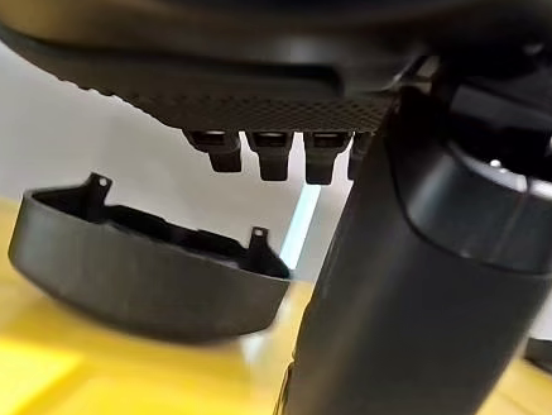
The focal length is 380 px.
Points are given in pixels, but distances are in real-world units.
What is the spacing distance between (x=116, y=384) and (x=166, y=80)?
11.3 cm

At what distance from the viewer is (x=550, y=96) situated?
54mm

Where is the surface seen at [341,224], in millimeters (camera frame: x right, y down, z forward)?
(12, 3, 70)

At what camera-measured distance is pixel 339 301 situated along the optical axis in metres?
0.068

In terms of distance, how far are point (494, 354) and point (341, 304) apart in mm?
26

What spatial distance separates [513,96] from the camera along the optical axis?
5.4cm

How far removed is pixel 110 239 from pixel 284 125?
0.358 ft

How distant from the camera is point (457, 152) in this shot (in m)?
0.053

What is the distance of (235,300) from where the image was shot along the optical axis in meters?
0.176

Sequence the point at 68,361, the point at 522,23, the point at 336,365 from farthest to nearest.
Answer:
1. the point at 68,361
2. the point at 336,365
3. the point at 522,23

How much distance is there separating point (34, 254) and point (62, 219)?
0.019 meters

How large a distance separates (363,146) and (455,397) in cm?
8.3

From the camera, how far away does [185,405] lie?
131 mm

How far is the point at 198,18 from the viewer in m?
0.051

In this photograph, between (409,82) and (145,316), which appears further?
(145,316)

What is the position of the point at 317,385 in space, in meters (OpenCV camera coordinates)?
(0.008, 0.035, 0.074)

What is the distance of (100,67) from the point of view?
0.201ft

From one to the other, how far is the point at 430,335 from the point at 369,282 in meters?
0.013

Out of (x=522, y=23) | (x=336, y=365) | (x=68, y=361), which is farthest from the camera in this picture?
(x=68, y=361)

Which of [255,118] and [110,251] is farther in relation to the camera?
[110,251]

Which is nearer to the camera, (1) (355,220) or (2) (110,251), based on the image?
(1) (355,220)

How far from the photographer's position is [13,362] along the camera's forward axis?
0.434ft

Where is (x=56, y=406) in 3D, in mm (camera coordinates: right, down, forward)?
(-63, 58, 115)
